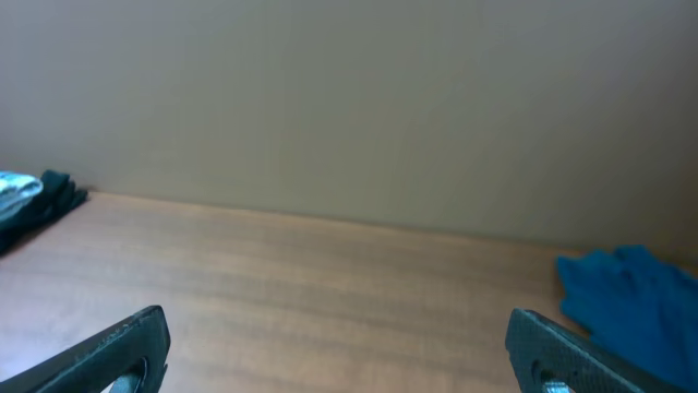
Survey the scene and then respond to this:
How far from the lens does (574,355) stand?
7.0cm

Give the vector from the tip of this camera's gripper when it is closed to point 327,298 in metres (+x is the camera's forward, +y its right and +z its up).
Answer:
(0.381, -0.024, -0.104)

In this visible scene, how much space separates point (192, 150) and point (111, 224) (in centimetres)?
18.9

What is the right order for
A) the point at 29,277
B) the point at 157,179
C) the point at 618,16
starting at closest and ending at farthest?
the point at 618,16 → the point at 29,277 → the point at 157,179

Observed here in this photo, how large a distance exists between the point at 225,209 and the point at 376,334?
391mm

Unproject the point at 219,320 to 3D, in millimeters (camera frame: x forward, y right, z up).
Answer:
(436, -156, -155)

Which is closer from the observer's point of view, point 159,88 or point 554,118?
point 554,118

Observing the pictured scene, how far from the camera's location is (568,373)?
2.84 inches

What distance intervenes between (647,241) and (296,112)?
0.60 metres

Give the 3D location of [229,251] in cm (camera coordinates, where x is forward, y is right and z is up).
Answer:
(55.9, -18.4, -8.9)

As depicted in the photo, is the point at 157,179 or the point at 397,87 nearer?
the point at 397,87

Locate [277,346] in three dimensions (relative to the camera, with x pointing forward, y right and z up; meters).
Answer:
(0.406, -0.079, -0.174)

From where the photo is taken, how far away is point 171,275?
0.51m

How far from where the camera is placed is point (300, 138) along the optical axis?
0.58m

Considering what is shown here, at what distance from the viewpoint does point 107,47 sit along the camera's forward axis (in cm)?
55.8

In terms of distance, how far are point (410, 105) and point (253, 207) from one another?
348 millimetres

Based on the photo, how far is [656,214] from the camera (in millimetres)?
543

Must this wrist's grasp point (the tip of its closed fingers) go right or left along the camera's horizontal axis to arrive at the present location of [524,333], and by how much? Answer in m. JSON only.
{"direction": "right", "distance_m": 0.045}

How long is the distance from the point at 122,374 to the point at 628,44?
1.913 ft

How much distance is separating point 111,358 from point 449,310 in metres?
0.45

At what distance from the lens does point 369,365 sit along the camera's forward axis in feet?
1.27

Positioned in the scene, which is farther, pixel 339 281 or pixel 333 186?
pixel 333 186

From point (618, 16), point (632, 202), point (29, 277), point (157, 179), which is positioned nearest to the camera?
point (618, 16)

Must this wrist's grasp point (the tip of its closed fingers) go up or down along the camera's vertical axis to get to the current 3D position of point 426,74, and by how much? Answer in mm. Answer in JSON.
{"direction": "up", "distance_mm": 204}

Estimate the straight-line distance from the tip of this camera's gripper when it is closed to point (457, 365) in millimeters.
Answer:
358

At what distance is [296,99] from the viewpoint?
0.55 meters

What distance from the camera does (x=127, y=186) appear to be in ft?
2.30
